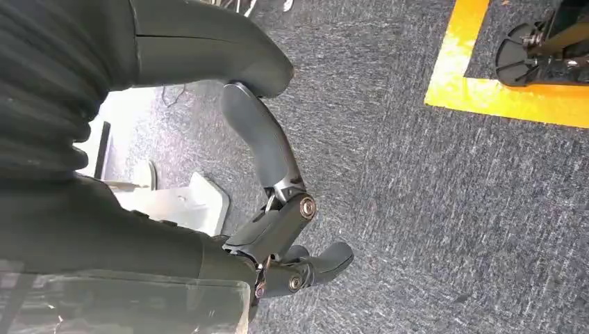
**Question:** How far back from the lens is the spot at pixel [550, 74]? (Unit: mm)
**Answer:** 437

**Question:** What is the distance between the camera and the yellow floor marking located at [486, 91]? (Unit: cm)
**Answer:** 51.1

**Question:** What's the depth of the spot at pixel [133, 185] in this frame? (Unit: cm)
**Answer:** 150.9

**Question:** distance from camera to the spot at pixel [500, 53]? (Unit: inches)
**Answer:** 19.4

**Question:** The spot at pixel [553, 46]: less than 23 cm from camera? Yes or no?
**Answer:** No

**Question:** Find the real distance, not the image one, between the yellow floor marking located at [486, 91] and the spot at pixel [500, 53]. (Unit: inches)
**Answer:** 2.5

